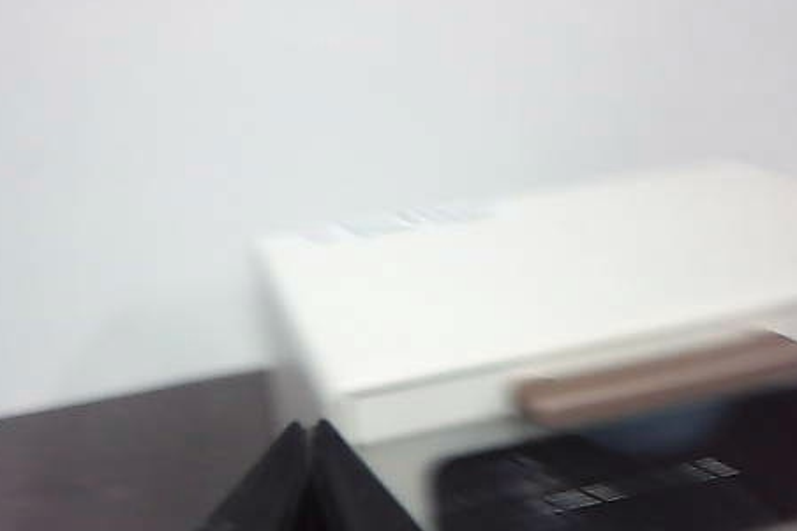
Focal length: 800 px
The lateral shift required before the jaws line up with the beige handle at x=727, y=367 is 7 in right.
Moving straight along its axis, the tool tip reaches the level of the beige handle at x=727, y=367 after 8 in.
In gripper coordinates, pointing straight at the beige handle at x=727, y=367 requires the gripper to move down.
